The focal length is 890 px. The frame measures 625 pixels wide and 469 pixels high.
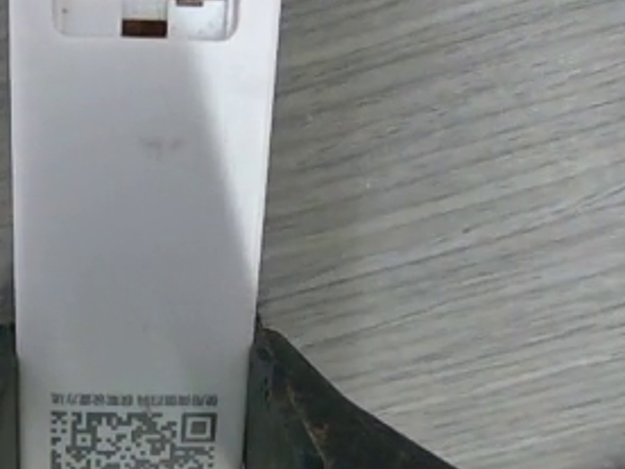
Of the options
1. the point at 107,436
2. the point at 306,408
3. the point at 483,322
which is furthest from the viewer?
the point at 483,322

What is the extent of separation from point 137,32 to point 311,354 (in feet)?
0.217

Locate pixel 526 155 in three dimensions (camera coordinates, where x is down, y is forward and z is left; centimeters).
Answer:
(-1.2, 14.8, -3.3)

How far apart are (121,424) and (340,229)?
47 millimetres

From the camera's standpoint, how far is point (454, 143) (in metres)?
0.145

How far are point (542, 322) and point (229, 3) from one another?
79 millimetres

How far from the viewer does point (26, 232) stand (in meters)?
0.118

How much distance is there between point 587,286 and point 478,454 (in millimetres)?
35

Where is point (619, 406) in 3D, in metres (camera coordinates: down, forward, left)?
(0.030, 0.165, -0.052)

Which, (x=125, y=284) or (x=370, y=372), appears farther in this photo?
(x=370, y=372)

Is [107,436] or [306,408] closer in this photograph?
[306,408]

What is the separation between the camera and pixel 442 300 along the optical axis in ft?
0.506

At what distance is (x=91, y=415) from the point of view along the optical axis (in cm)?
12.7

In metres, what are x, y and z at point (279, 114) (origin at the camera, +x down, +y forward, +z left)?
(-0.019, 0.140, 0.005)

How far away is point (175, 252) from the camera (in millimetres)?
122

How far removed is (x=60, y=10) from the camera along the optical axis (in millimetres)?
110

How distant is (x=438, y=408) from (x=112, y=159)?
7.7 centimetres

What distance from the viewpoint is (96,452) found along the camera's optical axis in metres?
0.129

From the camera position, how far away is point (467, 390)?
161 mm

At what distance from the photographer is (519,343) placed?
0.159 meters

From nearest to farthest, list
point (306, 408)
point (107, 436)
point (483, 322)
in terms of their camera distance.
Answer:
1. point (306, 408)
2. point (107, 436)
3. point (483, 322)

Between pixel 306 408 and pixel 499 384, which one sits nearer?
pixel 306 408
